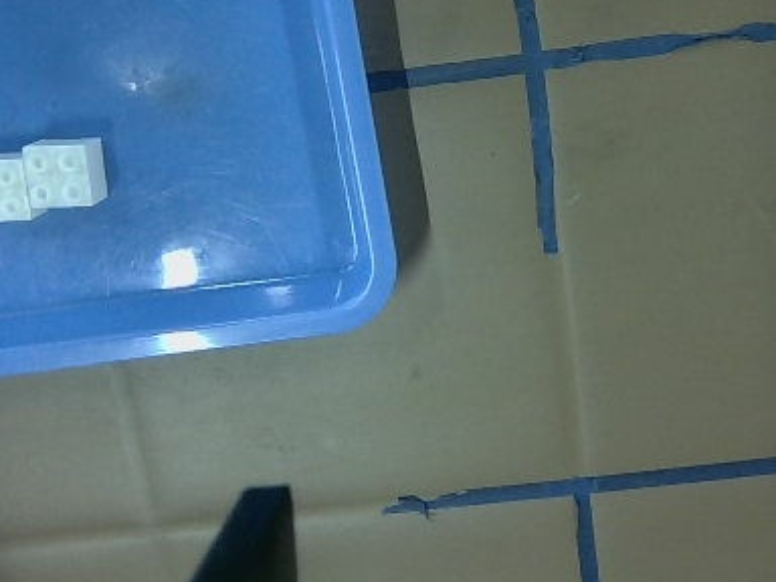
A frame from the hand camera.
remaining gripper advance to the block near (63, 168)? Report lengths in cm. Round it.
Estimated 31 centimeters.
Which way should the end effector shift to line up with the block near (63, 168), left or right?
Confirmed: left.
